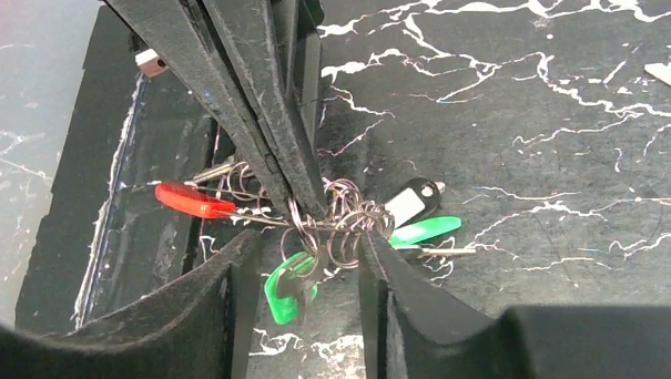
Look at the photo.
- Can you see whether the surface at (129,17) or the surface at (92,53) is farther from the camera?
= surface at (92,53)
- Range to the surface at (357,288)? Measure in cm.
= 25.5
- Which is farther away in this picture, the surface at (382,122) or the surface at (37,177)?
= surface at (37,177)
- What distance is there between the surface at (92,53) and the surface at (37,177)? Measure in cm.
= 10.9
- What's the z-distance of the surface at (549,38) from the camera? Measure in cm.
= 27.6
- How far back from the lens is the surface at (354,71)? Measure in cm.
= 30.6
